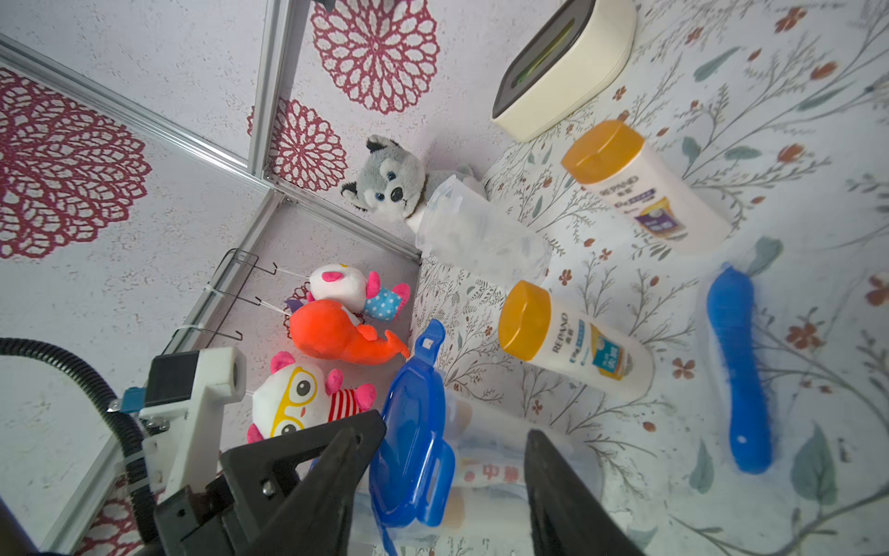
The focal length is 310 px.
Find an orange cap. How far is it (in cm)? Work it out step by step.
Location: (606, 147)
Edges: (585, 133), (620, 170)
Size in pixels = sqrt((620 - 585)^2 + (170 - 133)^2) = 51 px
True size ≈ 2.9 cm
Distance from the camera = focal length * true size / size in pixels = 310 * 2.9 / 51 = 17.6 cm
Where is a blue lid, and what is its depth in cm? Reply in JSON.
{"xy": [415, 448], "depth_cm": 16.2}
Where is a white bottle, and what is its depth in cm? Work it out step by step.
Location: (551, 334)
Edges: (564, 374), (589, 316)
Size in pixels = sqrt((589 - 564)^2 + (374 - 316)^2) = 63 px
True size ≈ 3.8 cm
Distance from the camera = focal length * true size / size in pixels = 310 * 3.8 / 63 = 18.7 cm
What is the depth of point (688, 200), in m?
0.190
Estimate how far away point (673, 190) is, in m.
0.185
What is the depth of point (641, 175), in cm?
17.8
